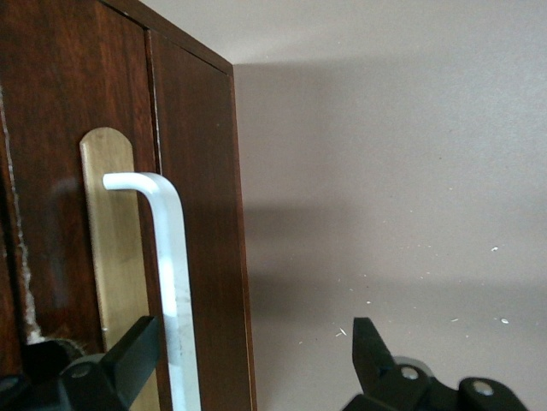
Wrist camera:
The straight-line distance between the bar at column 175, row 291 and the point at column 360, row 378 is 0.085 metres.
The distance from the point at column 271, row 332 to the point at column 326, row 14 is 0.273 metres.
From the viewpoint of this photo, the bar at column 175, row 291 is 0.141 metres away.
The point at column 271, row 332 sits 0.304 metres from the camera.
